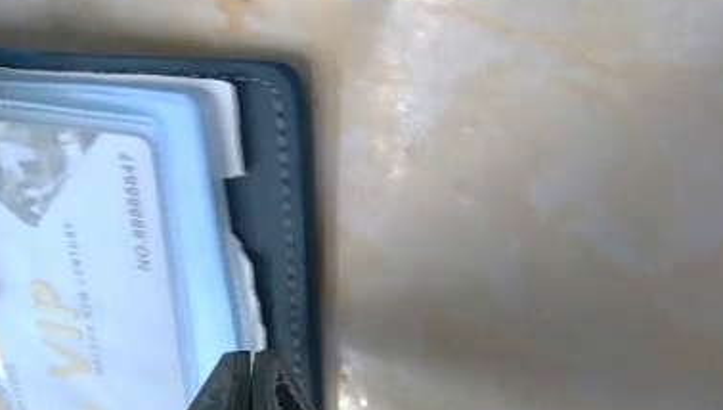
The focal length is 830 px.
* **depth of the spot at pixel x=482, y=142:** 123 millimetres.
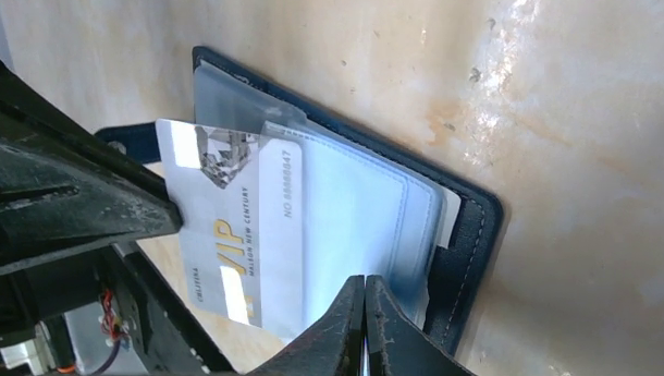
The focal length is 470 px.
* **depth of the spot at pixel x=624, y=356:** 97 millimetres.
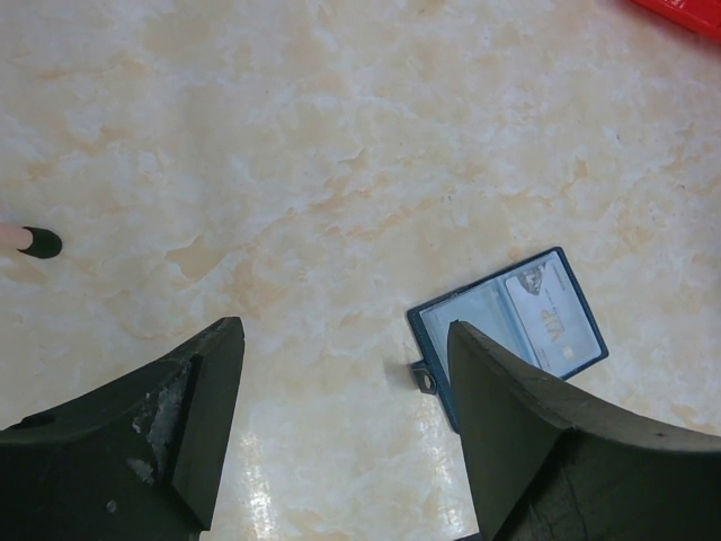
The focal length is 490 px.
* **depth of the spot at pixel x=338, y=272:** 378 millimetres.
